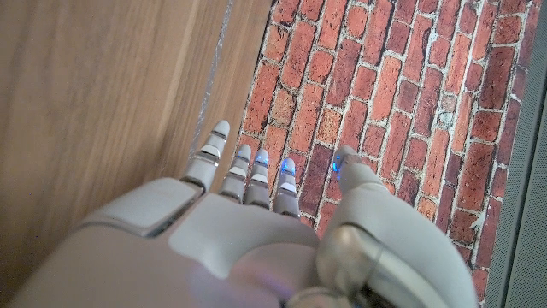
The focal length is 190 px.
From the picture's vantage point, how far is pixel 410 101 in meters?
0.562

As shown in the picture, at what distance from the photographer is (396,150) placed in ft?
1.817

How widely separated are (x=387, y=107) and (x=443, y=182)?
268 mm

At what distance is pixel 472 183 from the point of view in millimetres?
573

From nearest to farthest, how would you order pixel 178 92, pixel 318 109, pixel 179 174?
pixel 178 92 → pixel 179 174 → pixel 318 109

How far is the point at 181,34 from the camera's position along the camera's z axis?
175mm

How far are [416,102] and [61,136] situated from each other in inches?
28.34

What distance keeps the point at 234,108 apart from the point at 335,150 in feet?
0.978

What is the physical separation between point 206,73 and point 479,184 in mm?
784

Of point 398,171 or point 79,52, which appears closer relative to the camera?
point 79,52

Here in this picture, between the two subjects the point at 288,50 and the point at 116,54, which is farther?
the point at 288,50

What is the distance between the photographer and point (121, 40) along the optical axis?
0.118 metres

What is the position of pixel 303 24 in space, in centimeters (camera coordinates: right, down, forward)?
(7.8, -36.3, 54.6)

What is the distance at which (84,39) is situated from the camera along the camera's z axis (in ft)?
0.320

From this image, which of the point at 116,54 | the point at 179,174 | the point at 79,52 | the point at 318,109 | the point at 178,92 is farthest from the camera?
the point at 318,109

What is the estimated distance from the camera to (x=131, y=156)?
0.150 m

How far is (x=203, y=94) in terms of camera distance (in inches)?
9.87

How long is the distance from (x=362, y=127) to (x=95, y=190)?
1.868 ft

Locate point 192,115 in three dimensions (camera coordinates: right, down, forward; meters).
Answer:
(-0.104, -0.052, 0.235)

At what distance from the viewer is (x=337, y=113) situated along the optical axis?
1.780 ft

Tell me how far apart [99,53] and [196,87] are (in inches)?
4.82

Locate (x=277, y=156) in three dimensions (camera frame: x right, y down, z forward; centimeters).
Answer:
(0.2, -1.0, 52.9)

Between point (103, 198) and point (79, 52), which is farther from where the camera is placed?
point (103, 198)
